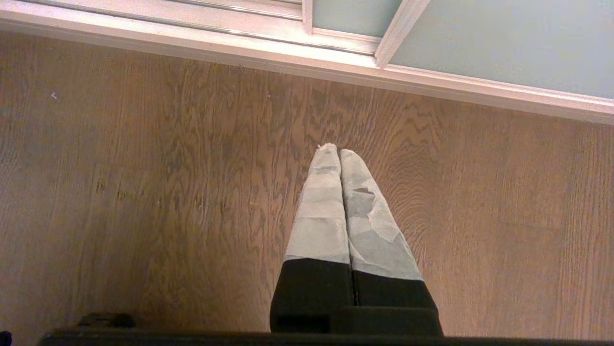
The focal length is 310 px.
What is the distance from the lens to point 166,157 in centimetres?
57.0

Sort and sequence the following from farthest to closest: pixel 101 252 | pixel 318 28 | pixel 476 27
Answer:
pixel 101 252, pixel 318 28, pixel 476 27

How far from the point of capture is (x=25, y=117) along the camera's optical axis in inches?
22.24

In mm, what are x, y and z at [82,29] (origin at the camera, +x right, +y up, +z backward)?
(-383, 244, -518)

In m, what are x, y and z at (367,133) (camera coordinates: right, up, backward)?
(0.111, 0.075, -0.578)

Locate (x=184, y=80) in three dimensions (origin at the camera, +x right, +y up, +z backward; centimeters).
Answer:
(-23.0, 17.3, -57.3)

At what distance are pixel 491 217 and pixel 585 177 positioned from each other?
0.20m

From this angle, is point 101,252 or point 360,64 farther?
point 101,252

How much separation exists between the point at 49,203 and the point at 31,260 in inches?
4.25

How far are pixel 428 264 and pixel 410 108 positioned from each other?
0.29m

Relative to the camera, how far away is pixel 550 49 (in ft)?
1.26

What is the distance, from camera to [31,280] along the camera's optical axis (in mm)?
560

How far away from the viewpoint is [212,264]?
568 millimetres

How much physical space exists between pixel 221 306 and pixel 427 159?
0.47m

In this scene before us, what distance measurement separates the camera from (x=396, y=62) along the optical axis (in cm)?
47.5

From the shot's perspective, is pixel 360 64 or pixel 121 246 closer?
pixel 360 64

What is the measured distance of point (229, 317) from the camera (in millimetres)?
566

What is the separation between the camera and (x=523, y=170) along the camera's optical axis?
0.59 m

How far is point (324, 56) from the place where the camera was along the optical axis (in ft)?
1.67

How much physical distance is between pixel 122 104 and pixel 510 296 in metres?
0.82

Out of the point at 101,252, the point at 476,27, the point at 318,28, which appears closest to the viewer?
the point at 476,27

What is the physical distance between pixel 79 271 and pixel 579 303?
94.5 cm

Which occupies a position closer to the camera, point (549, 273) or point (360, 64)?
point (360, 64)
